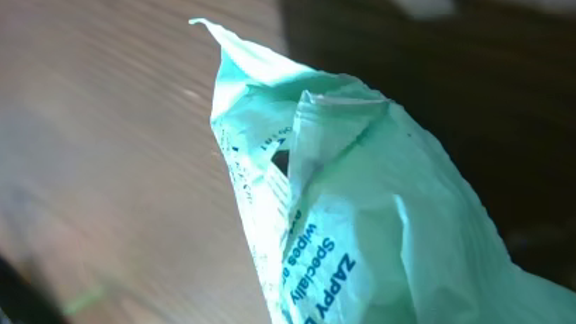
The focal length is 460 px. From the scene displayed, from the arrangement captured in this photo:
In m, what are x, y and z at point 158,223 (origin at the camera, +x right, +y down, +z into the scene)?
(-0.049, 0.024, 0.183)

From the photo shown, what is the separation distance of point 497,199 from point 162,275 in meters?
0.164

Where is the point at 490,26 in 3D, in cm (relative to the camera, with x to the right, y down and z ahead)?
(3.0, -2.0, 6.6)

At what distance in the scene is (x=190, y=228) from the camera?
0.165 metres

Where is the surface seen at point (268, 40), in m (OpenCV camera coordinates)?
(-0.004, -0.026, 0.100)

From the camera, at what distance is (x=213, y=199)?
0.145 m

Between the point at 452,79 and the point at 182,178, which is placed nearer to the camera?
the point at 452,79

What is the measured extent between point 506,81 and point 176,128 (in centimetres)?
10.1

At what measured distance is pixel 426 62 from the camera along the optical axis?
0.076 metres

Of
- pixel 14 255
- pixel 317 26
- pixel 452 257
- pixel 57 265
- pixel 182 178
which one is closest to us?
pixel 452 257

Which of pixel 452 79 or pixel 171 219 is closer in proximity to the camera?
pixel 452 79

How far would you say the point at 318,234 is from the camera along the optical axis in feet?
0.231

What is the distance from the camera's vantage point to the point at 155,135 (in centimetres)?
15.4

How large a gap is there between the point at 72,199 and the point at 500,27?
0.764 ft

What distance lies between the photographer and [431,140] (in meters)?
0.077

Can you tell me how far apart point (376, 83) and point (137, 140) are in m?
0.105

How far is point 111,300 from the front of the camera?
0.281 meters

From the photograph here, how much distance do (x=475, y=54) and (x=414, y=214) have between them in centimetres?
2.7

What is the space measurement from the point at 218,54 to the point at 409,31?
0.053m

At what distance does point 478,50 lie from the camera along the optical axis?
0.068 metres

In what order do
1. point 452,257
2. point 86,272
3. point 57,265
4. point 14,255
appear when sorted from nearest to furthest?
1. point 452,257
2. point 86,272
3. point 57,265
4. point 14,255

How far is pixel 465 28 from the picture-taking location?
69 millimetres

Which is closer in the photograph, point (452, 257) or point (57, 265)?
point (452, 257)
